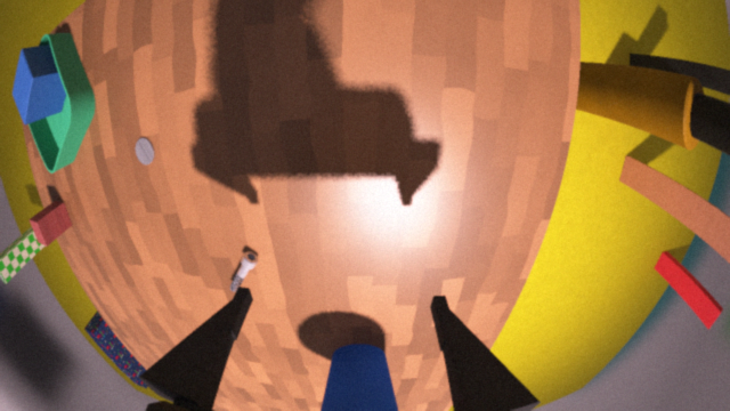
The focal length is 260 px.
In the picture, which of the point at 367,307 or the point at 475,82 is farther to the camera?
the point at 367,307

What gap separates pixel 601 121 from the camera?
0.934m

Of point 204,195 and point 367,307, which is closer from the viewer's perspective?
point 204,195

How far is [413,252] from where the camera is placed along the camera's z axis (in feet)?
0.637

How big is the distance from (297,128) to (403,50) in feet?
0.256

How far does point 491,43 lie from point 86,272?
0.524 m

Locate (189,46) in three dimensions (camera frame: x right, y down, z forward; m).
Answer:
(-0.113, -0.103, 0.122)

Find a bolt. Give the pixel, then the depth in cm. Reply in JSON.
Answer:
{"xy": [246, 265], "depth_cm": 18.2}

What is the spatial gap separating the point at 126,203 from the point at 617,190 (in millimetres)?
2046

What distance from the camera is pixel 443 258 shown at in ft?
0.648

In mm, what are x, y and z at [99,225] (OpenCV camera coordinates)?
(-287, 22, 180)

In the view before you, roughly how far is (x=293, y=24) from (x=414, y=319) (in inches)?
9.95

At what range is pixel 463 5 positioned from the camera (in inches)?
4.61

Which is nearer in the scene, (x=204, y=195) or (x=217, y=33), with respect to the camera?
(x=217, y=33)

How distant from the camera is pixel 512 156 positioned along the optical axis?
0.161m

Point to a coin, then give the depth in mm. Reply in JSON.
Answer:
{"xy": [145, 151], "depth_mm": 149}

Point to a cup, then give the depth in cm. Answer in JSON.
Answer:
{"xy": [359, 380], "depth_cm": 20.3}

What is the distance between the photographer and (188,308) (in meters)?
0.228

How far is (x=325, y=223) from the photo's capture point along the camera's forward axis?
0.594 feet

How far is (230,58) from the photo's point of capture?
0.423 feet
